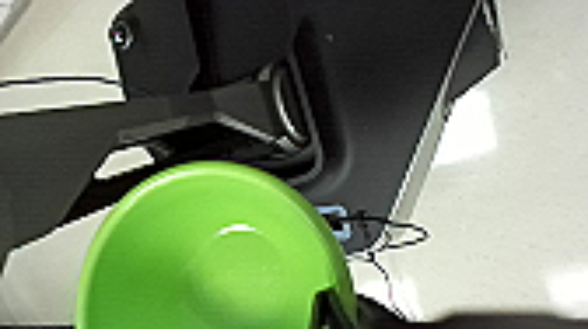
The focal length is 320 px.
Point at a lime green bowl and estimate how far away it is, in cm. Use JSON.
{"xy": [215, 253], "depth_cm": 19.0}
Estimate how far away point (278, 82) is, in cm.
40.0
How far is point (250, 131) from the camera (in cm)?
36.8
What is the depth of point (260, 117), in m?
0.38
